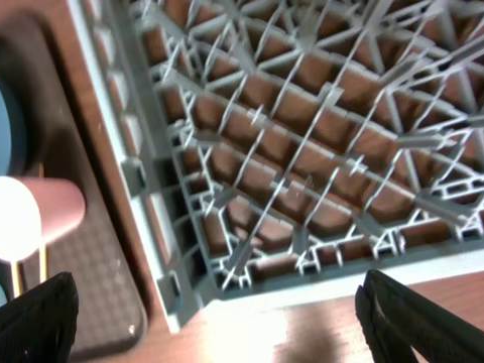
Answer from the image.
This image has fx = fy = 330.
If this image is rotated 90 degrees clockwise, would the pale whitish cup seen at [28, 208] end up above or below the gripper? above
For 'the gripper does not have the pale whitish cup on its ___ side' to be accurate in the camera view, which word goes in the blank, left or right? right
